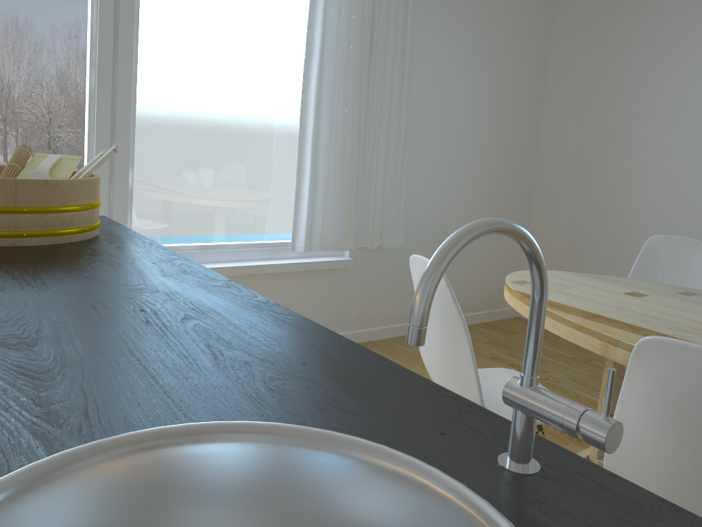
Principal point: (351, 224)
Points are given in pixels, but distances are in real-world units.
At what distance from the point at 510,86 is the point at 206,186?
2317mm

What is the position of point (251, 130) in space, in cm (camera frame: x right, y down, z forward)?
(-53, -50, 322)

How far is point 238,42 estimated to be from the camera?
310 centimetres

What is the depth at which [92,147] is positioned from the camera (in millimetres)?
2743

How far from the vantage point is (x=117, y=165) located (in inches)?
110

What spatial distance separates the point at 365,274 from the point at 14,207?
8.68 feet

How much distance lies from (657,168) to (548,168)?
0.80 meters

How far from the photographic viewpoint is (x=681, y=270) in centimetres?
295

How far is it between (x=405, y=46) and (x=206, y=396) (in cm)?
324

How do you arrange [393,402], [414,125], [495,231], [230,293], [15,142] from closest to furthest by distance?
[495,231] → [393,402] → [230,293] → [15,142] → [414,125]

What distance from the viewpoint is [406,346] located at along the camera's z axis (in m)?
3.78

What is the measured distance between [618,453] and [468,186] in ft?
9.66

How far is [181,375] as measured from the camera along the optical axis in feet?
2.13

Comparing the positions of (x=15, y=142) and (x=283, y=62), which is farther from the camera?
(x=283, y=62)

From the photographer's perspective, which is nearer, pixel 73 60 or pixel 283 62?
pixel 73 60

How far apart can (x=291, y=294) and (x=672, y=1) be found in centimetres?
295

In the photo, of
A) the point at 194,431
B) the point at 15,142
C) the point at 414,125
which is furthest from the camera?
the point at 414,125

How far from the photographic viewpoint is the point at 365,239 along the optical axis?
356 centimetres

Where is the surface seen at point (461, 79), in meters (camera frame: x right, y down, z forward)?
(0.72, -0.95, 3.97)

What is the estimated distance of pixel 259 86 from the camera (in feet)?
10.5

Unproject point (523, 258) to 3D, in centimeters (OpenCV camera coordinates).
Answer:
(132, 25, 466)

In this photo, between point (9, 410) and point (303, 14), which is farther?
point (303, 14)

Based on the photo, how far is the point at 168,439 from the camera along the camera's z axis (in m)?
0.52
